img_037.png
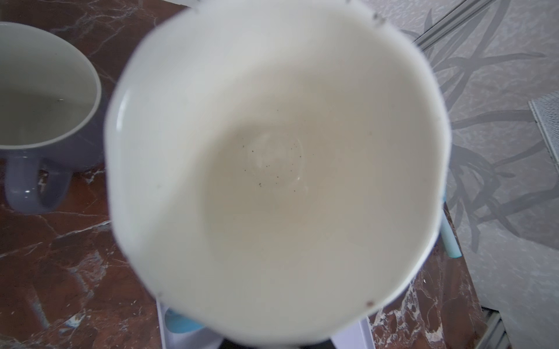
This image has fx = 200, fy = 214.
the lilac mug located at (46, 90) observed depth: 0.199 meters
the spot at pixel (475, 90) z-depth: 0.512 meters
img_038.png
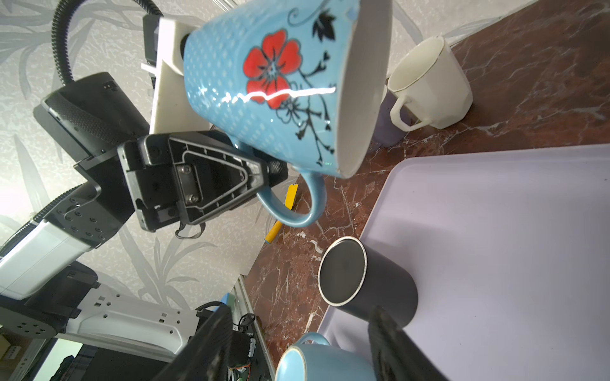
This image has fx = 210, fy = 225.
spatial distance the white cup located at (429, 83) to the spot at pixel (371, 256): 0.235 meters
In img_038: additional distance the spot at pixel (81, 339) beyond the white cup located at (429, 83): 0.068 meters
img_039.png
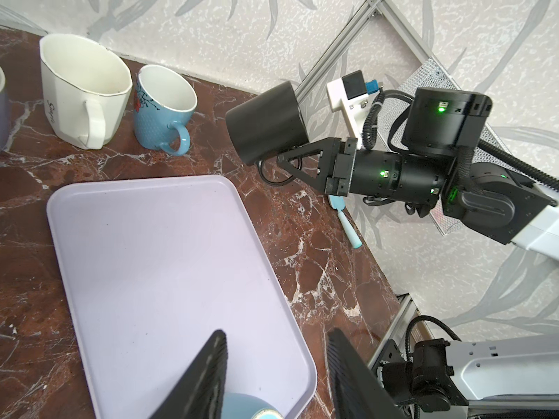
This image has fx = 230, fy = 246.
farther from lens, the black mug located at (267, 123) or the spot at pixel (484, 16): the spot at pixel (484, 16)
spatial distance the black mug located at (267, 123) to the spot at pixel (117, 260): 0.247 meters
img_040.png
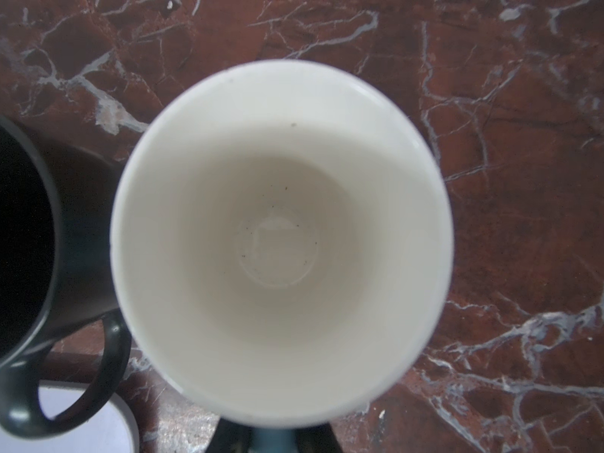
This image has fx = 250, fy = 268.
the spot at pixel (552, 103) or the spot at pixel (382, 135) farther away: the spot at pixel (552, 103)
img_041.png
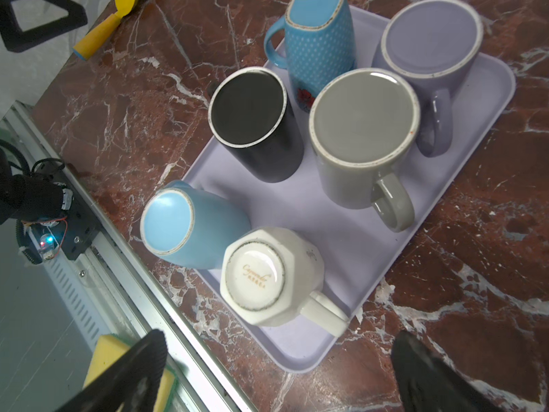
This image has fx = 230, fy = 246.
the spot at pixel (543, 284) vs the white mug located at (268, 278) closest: the white mug located at (268, 278)
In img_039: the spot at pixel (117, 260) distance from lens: 0.293 meters
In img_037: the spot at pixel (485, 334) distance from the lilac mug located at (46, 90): 0.906 meters
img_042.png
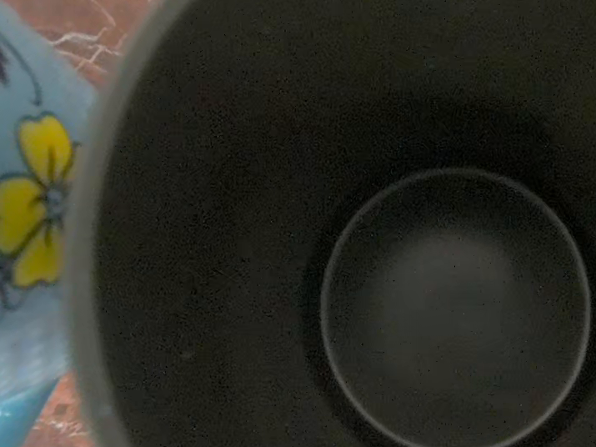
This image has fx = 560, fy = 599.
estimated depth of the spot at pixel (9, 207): 0.089 meters
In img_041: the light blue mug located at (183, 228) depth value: 0.202 meters
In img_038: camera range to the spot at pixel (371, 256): 0.244 meters
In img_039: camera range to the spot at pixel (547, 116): 0.500 meters
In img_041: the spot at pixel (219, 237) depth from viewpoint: 0.232 meters
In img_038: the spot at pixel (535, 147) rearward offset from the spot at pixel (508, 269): 0.033 meters
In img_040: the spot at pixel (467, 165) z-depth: 0.177 meters
